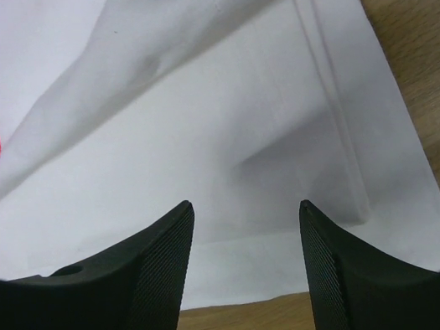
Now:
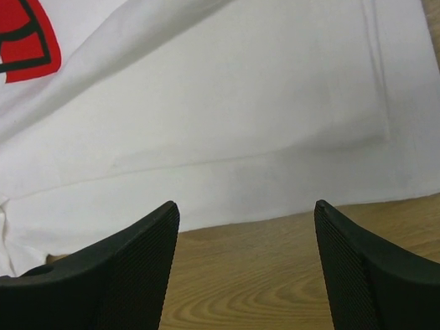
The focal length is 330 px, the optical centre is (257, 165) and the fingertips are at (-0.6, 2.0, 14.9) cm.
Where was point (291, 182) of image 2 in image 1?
[266, 265]
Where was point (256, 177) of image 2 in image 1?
[228, 261]
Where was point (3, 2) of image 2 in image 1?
out of view
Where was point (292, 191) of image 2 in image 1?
[268, 275]
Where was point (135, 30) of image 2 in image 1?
[60, 122]
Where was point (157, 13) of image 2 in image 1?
[78, 106]
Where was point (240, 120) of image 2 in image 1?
[202, 202]
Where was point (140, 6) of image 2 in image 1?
[58, 99]
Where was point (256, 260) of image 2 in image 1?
out of view
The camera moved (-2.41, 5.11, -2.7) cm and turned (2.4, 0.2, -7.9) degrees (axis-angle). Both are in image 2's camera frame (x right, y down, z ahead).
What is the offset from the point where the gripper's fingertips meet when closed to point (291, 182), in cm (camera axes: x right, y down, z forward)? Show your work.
In image 1: (266, 265)
Lens distortion: small
With the camera's turn undone = (266, 265) rotated by (-2.4, -0.2, 7.9) degrees = (250, 280)
Disparity in y = 280 − 182 = 98 px
Pixels from centre = 280 − 165 = 115 px
Depth = (focal length × move down − pixels from centre × move ahead) / disparity = (330 × 5.11 − 115 × (-2.7)) / 98 = (1686.3 − (-310.5)) / 98 = 1996.8 / 98 = 20.4 cm
Right of the camera = (x − centre x) × depth / focal length = (291 − 257) × 20.4 / 330 = 2.1 cm
Down from the camera = (y − centre y) × depth / focal length = (182 − 165) × 20.4 / 330 = 1.1 cm
Offset = (right, down, depth) − fingertips = (2.1, 1.1, 20.4) − (-0.6, 2.0, 14.9) = (2.7, -0.9, 5.5) cm
Would closing now pinch that exact spot? no
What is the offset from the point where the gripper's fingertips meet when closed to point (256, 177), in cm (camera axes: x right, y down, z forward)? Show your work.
In image 1: (228, 261)
Lens distortion: small
With the camera's turn undone = (228, 261) rotated by (-2.4, -0.2, 7.9) degrees = (212, 271)
Disparity in y = 271 − 177 = 94 px
Pixels from centre = 271 − 165 = 106 px
Depth = (focal length × move down − pixels from centre × move ahead) / disparity = (330 × 5.11 − 106 × (-2.7)) / 94 = (1686.3 − (-286.2)) / 94 = 1972.5 / 94 = 21.0 cm
Right of the camera = (x − centre x) × depth / focal length = (256 − 257) × 21.0 / 330 = -0.1 cm
Down from the camera = (y − centre y) × depth / focal length = (177 − 165) × 21.0 / 330 = 0.8 cm
Offset = (right, down, depth) − fingertips = (-0.1, 0.8, 21.0) − (-0.6, 2.0, 14.9) = (0.5, -1.2, 6.1) cm
Would closing now pinch that exact spot? no
